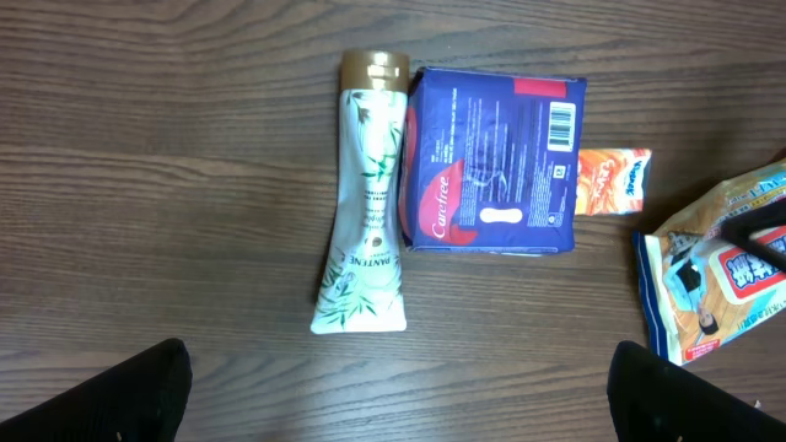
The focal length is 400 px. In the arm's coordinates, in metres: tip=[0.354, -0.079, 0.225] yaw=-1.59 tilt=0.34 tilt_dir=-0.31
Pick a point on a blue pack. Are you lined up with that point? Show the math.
Blue pack: pixel (486, 195)
Going straight down, the gripper lands at: (364, 235)
Error right in the image ≈ 0.082 m
Error up in the image ≈ 0.031 m
Image right, in the arm's axes = (cos(yaw), sin(yaw)) = (cos(-1.59), sin(-1.59)) = (-0.019, -1.000)
Image up, in the arm's axes = (-sin(yaw), cos(yaw)) = (1.000, -0.019)
Move = error right · image right + error up · image up = 0.082 · (-0.019, -1.000) + 0.031 · (1.000, -0.019) = (0.029, -0.083) m
Target = tip + move = (0.354, -0.079) + (0.029, -0.083) = (0.383, -0.162) m
Length of the move = √(0.029² + (-0.083)²) = 0.088 m
Lined up (within 0.02 m)? 0.088 ≥ 0.02, so no
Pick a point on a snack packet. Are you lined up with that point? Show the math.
Snack packet: pixel (714, 290)
Going straight down, the gripper lands at: (364, 235)
Error right in the image ≈ 0.291 m
Error up in the image ≈ -0.048 m
Image right, in the arm's axes = (cos(yaw), sin(yaw)) = (cos(-1.59), sin(-1.59)) = (-0.019, -1.000)
Image up, in the arm's axes = (-sin(yaw), cos(yaw)) = (1.000, -0.019)
Move = error right · image right + error up · image up = 0.291 · (-0.019, -1.000) + (-0.048) · (1.000, -0.019) = (-0.054, -0.290) m
Target = tip + move = (0.354, -0.079) + (-0.054, -0.290) = (0.300, -0.369) m
Length of the move = √((-0.054)² + (-0.290)²) = 0.295 m
Lined up (within 0.02 m)? 0.295 ≥ 0.02, so no
